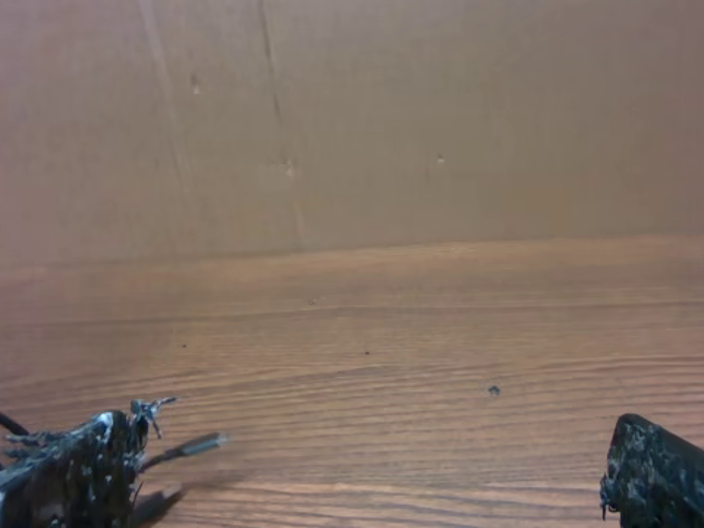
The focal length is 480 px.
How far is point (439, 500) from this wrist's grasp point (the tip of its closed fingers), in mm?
222

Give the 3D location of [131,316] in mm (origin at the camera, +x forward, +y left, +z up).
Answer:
(552, 249, -59)

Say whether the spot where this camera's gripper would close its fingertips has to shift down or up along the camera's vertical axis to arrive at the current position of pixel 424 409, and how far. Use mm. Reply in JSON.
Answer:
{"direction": "down", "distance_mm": 75}

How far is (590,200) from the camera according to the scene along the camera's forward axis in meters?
0.573

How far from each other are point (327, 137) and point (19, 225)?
18.68 inches

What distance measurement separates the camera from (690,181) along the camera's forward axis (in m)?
0.546

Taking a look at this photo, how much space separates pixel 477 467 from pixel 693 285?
1.069 feet

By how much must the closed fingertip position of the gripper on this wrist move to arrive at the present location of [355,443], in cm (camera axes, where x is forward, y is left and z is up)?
(24.0, 0.3, -9.2)

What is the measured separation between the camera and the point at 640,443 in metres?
0.081

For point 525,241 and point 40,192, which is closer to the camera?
point 525,241

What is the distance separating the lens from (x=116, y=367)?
460 millimetres

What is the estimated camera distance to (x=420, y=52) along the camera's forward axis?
1.742ft

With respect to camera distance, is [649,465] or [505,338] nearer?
[649,465]

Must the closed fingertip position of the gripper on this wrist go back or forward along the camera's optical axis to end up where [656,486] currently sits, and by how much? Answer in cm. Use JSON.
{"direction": "back", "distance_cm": 1.8}

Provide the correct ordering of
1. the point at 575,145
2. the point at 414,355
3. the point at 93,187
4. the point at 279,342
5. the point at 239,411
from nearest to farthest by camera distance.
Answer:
the point at 239,411, the point at 414,355, the point at 279,342, the point at 575,145, the point at 93,187

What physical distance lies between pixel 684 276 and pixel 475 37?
13.38 inches

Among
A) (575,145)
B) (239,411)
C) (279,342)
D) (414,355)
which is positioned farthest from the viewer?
(575,145)

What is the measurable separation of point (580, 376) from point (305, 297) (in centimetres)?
29.4

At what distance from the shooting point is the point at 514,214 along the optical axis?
1.955ft

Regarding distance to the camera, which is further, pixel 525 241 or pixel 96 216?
pixel 96 216

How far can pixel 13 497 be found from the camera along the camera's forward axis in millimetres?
65

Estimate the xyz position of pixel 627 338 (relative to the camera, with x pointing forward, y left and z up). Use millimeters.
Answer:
(397, -239, -64)

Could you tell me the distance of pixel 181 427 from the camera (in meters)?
0.374

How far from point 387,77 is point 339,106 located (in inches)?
2.63

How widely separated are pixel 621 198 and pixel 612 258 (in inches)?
3.60

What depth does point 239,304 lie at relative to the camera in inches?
21.42

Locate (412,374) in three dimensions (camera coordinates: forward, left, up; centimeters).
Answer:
(39.2, -5.1, -9.2)
